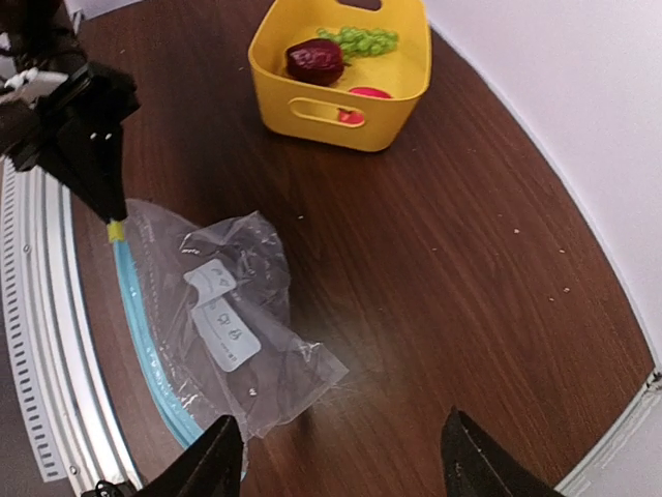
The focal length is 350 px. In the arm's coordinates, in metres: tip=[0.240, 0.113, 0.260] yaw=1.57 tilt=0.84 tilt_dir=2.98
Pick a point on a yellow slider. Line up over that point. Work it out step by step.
Yellow slider: at (116, 228)
Going straight down, the gripper lands at: (299, 405)
Offset right in the picture ≈ -0.139 m
Offset up in the picture ≈ 0.113 m
Picture right, in the arm's axes = (cos(yaw), sin(yaw)) = (cos(1.57), sin(1.57)) = (0.001, 1.000)
Picture up, in the arm's axes = (-sin(yaw), cos(yaw)) = (-1.000, 0.001)
Move = offset right × picture right + offset up × picture up = -0.139 × (0.001, 1.000) + 0.113 × (-1.000, 0.001) = (-0.113, -0.139) m
Target = tip + move = (0.240, 0.113) + (-0.113, -0.139) = (0.127, -0.026) m
Length of the move = √((-0.113)² + (-0.139)²) = 0.179 m
Lined up already (within 0.02 m)? 0.179 ≥ 0.02, so no
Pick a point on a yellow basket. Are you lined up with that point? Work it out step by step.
Yellow basket: at (297, 109)
Going straight down, the gripper lands at: (299, 405)
Offset right in the picture ≈ -0.012 m
Offset up in the picture ≈ 0.308 m
Picture right, in the arm's axes = (cos(yaw), sin(yaw)) = (cos(1.57), sin(1.57)) = (0.001, 1.000)
Picture up, in the arm's axes = (-sin(yaw), cos(yaw)) = (-1.000, 0.001)
Move = offset right × picture right + offset up × picture up = -0.012 × (0.001, 1.000) + 0.308 × (-1.000, 0.001) = (-0.308, -0.012) m
Target = tip + move = (0.240, 0.113) + (-0.308, -0.012) = (-0.068, 0.101) m
Length of the move = √((-0.308)² + (-0.012)²) = 0.308 m
Lined up (within 0.02 m)? 0.308 ≥ 0.02, so no
